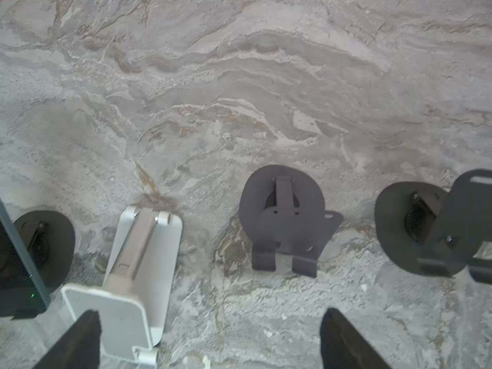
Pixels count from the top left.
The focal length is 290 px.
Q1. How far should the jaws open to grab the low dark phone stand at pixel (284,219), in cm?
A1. 9.3 cm, roughly.

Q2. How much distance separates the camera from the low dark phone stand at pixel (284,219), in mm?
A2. Roughly 219 mm.

